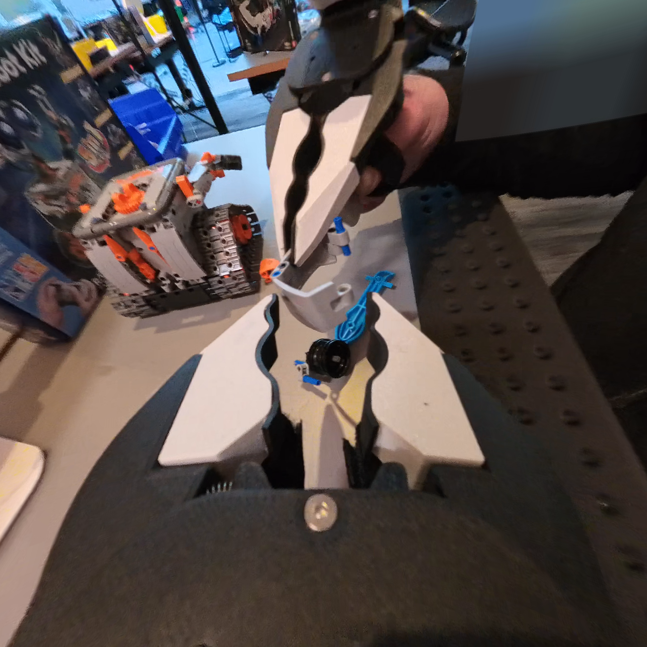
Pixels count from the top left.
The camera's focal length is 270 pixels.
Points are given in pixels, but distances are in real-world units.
Distance of the spot at (405,434) relative to the spot at (371,472)?
=> 5 inches
Could you estimate how far the spot at (173,217) is from the camera?
=> 9 inches
What's the range from the camera to the spot at (405,434)?
=> 3 inches
How far away from the viewer does the spot at (374,154) sit?
=> 7 inches
